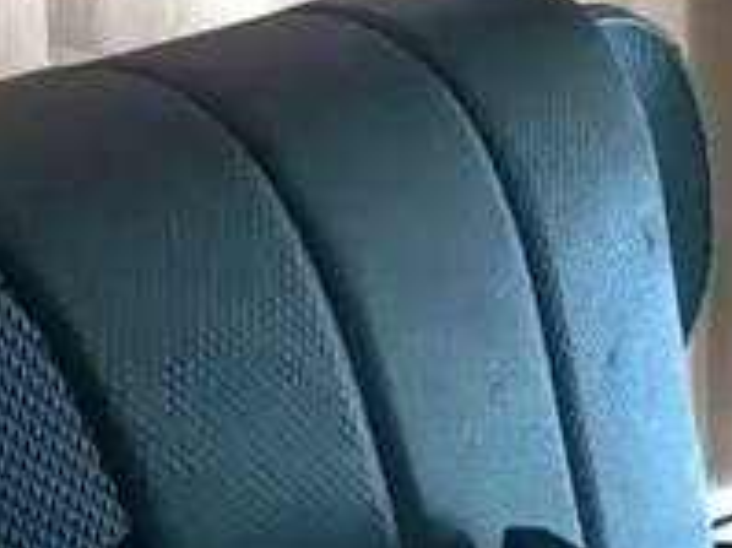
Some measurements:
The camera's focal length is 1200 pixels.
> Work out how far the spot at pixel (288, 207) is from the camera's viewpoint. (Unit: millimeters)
Depth: 97 millimeters.
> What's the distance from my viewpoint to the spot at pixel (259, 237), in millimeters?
The spot at pixel (259, 237) sits about 95 millimeters away.
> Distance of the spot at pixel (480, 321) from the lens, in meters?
Roughly 0.109 meters from the viewpoint.
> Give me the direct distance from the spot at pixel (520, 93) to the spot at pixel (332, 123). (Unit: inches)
Estimated: 0.9 inches.
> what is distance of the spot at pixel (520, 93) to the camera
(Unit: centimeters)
About 11.7 centimeters from the camera.
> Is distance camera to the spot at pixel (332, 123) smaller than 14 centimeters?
Yes
